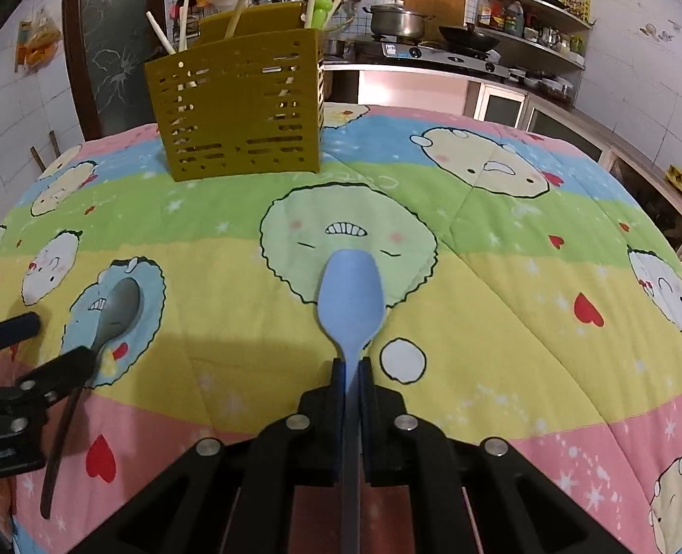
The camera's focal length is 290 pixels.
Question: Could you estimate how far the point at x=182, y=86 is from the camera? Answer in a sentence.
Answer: The point at x=182, y=86 lies at roughly 18.1 cm from the camera.

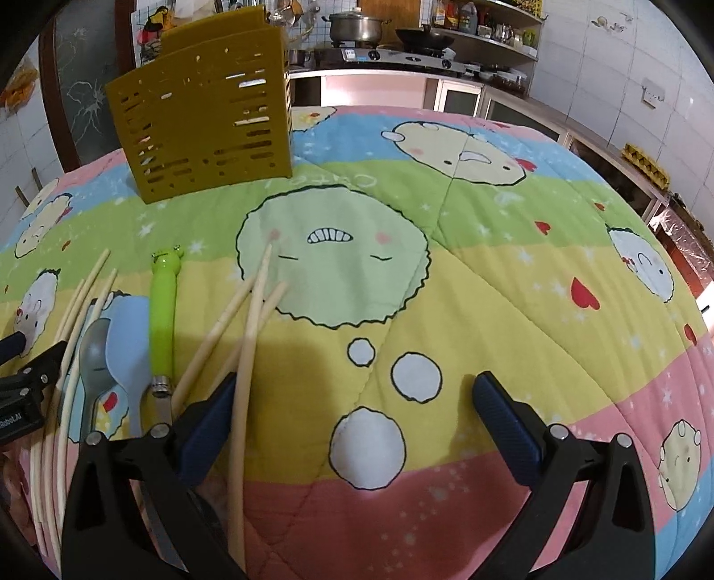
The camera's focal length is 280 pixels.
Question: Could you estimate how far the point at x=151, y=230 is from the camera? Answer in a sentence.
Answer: The point at x=151, y=230 lies at roughly 16.4 cm from the camera.

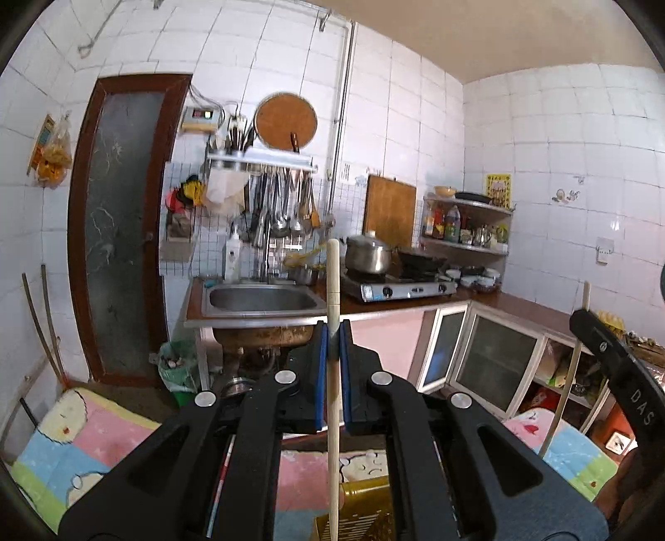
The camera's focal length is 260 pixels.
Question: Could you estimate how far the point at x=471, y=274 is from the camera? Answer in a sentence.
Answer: The point at x=471, y=274 lies at roughly 183.2 cm from the camera.

